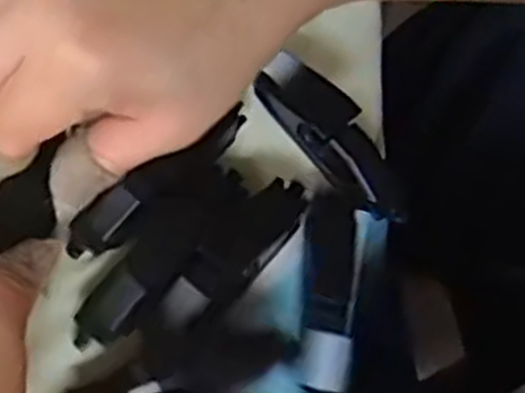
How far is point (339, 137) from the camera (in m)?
0.315
